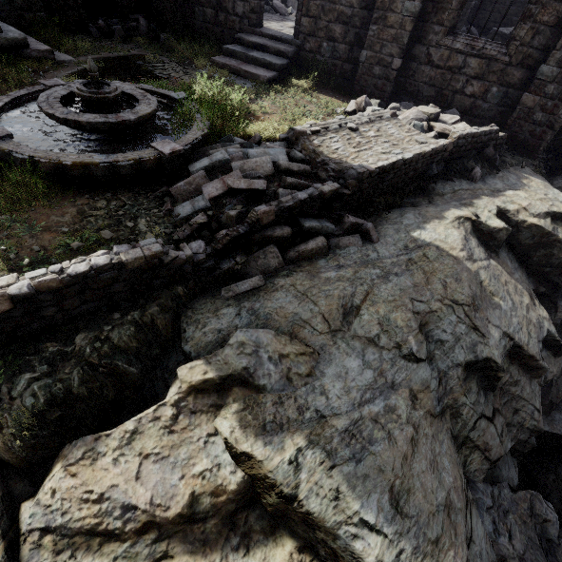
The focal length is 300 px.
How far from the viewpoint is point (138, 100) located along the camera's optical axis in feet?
20.7

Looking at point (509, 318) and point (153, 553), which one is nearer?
point (153, 553)

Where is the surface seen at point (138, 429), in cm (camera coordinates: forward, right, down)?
(306, -144, 150)

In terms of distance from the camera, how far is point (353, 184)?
548cm

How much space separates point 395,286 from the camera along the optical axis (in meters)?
4.80

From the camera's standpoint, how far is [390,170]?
6112 mm

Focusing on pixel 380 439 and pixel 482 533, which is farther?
pixel 482 533

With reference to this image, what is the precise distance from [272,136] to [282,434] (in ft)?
21.8

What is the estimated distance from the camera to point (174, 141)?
6065 millimetres

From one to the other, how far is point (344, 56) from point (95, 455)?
12.9 metres

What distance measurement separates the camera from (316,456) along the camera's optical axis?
9.94 ft

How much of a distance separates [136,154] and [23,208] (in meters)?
1.88

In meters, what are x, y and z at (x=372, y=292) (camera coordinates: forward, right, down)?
(4.58, 1.37, 0.17)

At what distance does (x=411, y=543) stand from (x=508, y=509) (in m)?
2.68

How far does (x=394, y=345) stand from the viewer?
13.6 ft

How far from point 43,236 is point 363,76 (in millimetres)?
10771

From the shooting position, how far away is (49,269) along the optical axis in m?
3.06

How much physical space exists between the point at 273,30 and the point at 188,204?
34.8 feet

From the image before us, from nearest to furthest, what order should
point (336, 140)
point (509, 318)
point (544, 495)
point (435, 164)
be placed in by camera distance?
1. point (509, 318)
2. point (336, 140)
3. point (435, 164)
4. point (544, 495)

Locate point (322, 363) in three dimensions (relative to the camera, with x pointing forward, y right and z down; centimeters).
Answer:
(369, 51, 100)

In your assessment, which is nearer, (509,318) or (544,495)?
(509,318)

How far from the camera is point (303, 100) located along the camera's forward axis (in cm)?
989

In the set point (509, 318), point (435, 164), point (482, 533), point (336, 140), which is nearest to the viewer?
point (482, 533)
